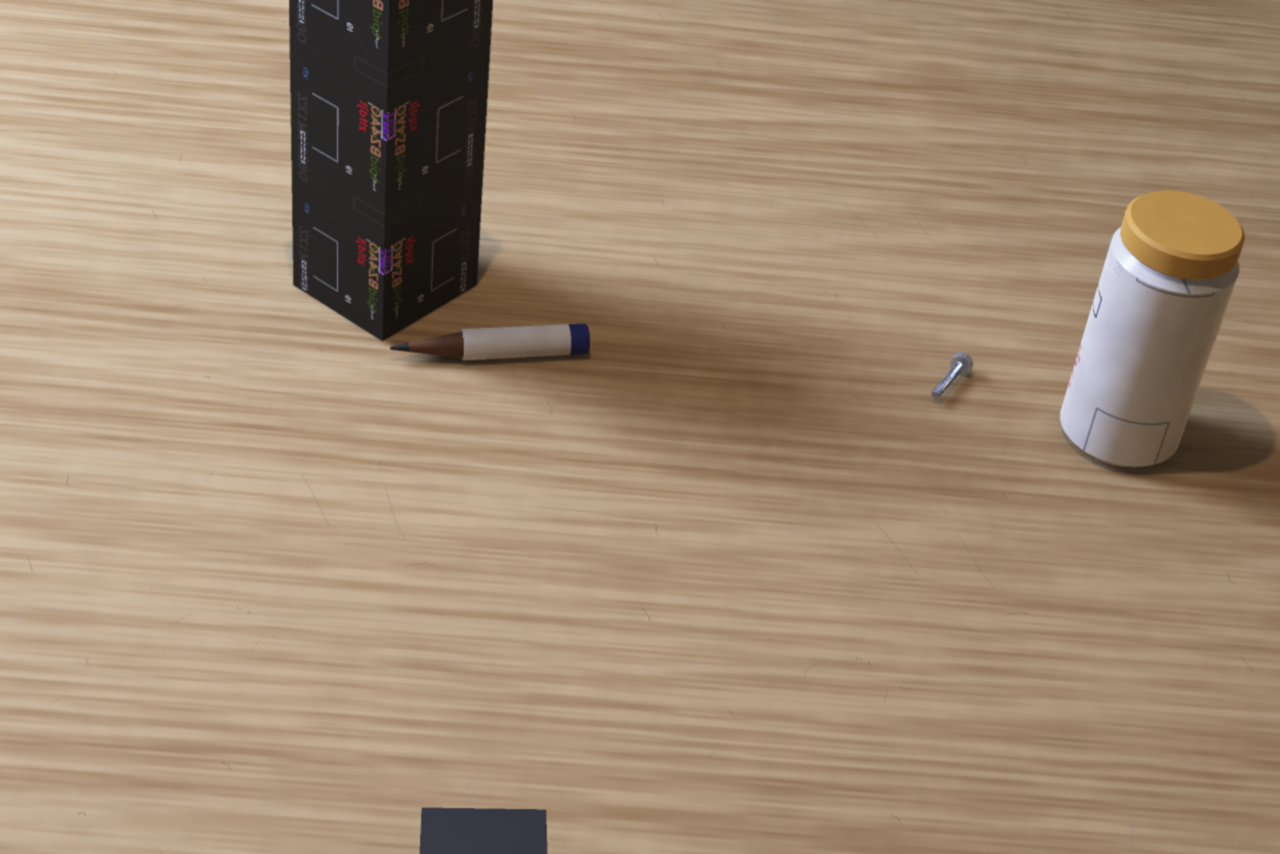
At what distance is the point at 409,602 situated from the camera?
94.2cm

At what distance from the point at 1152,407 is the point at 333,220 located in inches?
16.89

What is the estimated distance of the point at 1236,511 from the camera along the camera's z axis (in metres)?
1.048

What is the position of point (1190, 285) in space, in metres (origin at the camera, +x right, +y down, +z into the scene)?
(0.265, -0.068, 0.987)

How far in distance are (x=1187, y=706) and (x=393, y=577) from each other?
37.0cm

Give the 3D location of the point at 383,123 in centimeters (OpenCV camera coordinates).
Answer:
(-12.5, -14.8, 100.1)

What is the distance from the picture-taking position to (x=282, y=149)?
1216 millimetres

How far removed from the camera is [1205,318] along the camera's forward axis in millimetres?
1001

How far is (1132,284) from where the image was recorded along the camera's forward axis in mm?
997

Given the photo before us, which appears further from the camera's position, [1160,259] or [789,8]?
[789,8]

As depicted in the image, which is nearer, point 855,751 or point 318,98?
point 855,751

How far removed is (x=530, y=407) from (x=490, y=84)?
1.040 feet

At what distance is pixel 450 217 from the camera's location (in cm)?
108.0

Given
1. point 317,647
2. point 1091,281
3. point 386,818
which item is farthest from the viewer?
point 1091,281

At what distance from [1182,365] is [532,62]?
498 mm

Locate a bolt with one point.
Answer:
(957, 368)

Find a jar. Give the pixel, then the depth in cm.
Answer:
(1152, 328), 100.3 cm

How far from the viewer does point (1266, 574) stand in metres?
1.014

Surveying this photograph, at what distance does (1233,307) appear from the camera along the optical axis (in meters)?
1.187
